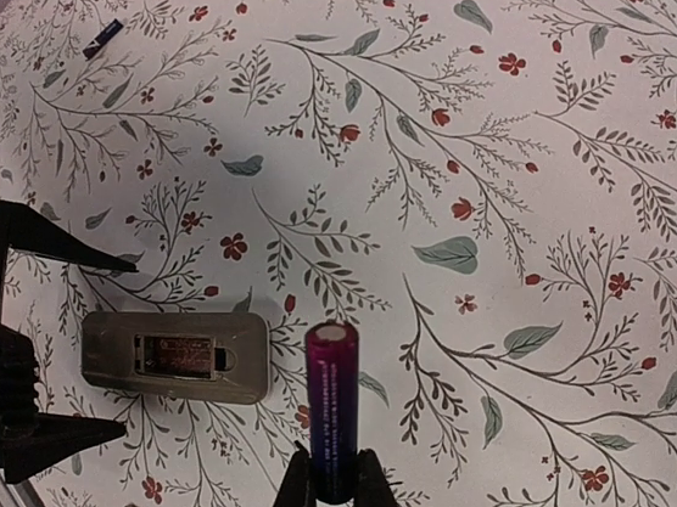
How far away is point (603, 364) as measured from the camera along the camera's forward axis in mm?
182

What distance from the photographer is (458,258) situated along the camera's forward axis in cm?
20.9

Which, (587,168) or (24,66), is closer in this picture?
(587,168)

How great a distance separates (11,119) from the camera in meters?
0.316

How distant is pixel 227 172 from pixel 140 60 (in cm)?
14.4

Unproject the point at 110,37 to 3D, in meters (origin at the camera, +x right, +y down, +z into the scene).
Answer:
(-0.202, -0.194, 0.297)

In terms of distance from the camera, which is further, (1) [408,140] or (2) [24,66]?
(2) [24,66]

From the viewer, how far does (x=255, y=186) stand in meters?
0.239

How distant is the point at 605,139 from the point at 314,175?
173 millimetres

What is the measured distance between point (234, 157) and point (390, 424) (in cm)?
17.9

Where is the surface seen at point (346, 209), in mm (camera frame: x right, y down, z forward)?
(4, -24, 225)

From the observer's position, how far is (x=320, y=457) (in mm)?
79

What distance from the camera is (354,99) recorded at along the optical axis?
9.29 inches

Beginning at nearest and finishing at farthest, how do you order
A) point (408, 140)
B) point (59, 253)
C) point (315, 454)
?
point (315, 454)
point (59, 253)
point (408, 140)

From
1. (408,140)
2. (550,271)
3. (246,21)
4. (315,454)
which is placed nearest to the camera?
(315,454)

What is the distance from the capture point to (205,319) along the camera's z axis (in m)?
0.211

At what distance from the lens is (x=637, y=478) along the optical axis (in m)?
0.165

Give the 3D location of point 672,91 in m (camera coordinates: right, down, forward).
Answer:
(0.217, -0.104, 0.194)

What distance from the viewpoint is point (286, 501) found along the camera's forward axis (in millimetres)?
69

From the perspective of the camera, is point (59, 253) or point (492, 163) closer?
point (59, 253)

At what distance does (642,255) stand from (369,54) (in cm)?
20.1

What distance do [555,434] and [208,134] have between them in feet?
0.889

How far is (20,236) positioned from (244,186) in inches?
5.14
